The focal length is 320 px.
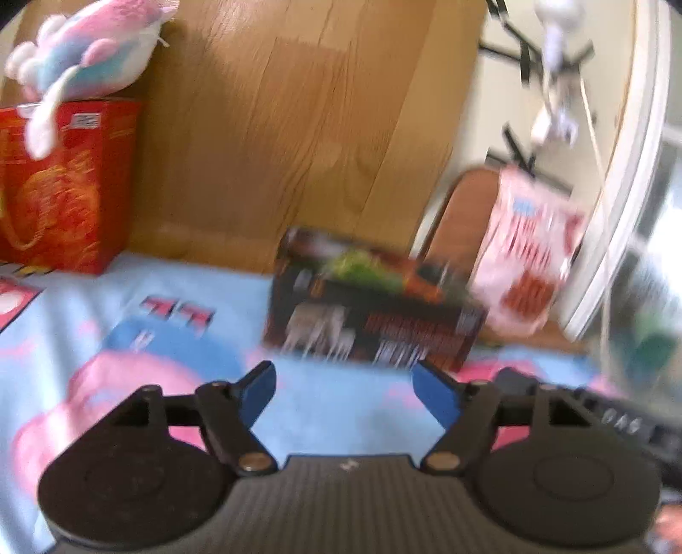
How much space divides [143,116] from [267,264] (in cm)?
26.5

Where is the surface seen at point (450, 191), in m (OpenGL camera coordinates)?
(0.147, 0.147, -0.426)

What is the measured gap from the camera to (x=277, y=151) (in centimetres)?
35.4

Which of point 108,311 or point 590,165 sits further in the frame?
point 590,165

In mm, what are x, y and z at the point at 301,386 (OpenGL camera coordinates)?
(-37, -74, -240)

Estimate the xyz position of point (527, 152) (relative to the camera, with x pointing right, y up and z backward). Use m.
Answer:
(0.289, 0.229, -0.420)

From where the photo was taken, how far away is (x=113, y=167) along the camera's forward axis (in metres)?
0.253

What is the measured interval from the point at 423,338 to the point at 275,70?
33.8cm

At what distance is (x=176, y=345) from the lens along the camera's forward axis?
0.759 feet

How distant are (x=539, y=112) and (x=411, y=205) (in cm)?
28.7

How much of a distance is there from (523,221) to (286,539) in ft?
1.439

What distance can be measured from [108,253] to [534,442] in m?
0.410

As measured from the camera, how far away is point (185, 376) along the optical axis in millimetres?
208

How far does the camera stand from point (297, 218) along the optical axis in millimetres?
408

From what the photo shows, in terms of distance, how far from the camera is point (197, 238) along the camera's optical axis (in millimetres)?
383

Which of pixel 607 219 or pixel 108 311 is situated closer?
pixel 108 311

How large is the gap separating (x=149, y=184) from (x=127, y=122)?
0.098 m

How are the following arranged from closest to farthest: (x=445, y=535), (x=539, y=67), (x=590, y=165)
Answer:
(x=445, y=535) → (x=539, y=67) → (x=590, y=165)

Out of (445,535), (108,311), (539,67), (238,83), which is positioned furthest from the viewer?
(539,67)

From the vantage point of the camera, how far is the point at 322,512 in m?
0.045

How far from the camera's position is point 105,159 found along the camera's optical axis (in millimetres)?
226

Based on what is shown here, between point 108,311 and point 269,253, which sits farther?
point 269,253

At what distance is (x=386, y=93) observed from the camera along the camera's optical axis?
33.1cm
